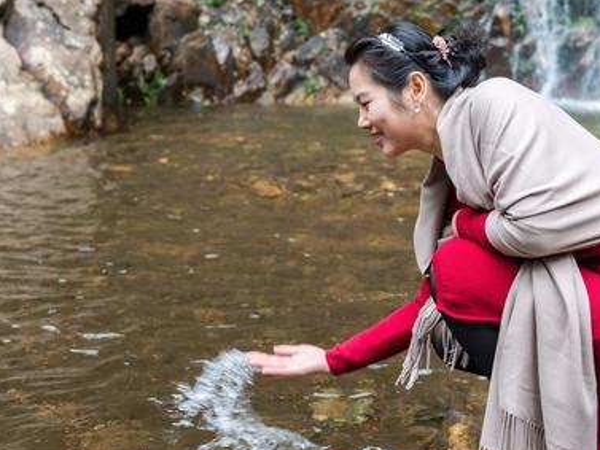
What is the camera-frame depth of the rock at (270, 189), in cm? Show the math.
Edge pixels: (250, 184), (285, 191)
True span across the view: about 25.9 cm
Span in pixels = sqrt((285 - 250)^2 + (191 - 184)^2) = 36 px
Focal length: about 830 px
Depth = focal length * true span / span in pixels = 830 * 25.9 / 36 = 597.1 cm
